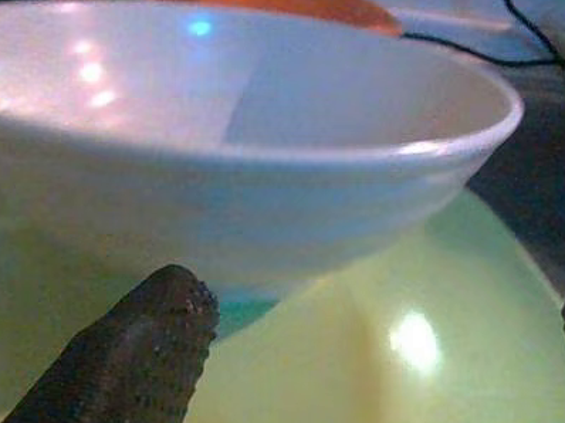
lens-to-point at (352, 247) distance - 13.5 centimeters.
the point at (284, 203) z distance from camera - 10.8 centimeters.
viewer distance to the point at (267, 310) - 17.6 centimeters.
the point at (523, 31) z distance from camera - 54.8 centimeters.
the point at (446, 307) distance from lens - 18.2 centimeters.
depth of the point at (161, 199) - 10.7 centimeters.
